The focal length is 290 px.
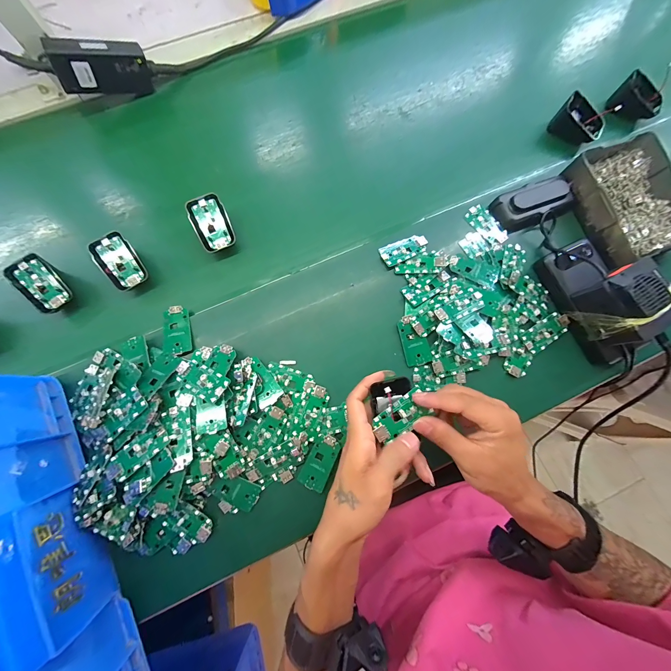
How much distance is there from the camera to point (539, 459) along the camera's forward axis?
3.392 ft

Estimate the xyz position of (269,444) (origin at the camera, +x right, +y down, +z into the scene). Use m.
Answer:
(-0.076, 0.126, 0.335)

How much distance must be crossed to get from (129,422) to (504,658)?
0.402 metres

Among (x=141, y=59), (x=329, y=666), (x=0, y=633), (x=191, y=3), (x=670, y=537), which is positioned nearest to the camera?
(x=0, y=633)

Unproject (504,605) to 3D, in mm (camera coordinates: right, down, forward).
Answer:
(174, 278, 297)

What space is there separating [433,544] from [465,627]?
0.094m

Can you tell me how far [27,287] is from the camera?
14.00 inches

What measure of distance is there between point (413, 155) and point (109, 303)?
659 mm

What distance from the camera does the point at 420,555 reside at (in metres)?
0.365

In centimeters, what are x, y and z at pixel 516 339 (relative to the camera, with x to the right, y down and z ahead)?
(23.3, 0.5, 37.2)

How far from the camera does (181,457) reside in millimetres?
296

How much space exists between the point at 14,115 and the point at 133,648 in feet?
2.398

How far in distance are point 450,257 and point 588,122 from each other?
1.033ft

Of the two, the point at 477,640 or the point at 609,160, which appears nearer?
the point at 477,640

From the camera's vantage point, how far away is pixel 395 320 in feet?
1.236

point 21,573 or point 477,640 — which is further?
point 477,640

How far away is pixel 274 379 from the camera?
35.0 centimetres

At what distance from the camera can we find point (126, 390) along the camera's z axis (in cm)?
31.9

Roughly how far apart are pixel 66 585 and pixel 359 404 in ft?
1.046

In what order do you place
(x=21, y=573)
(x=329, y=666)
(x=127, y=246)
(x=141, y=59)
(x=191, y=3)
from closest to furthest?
(x=21, y=573) → (x=329, y=666) → (x=127, y=246) → (x=141, y=59) → (x=191, y=3)

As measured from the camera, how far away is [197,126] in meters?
0.646

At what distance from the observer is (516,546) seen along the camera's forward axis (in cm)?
30.1

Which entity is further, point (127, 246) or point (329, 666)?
point (127, 246)
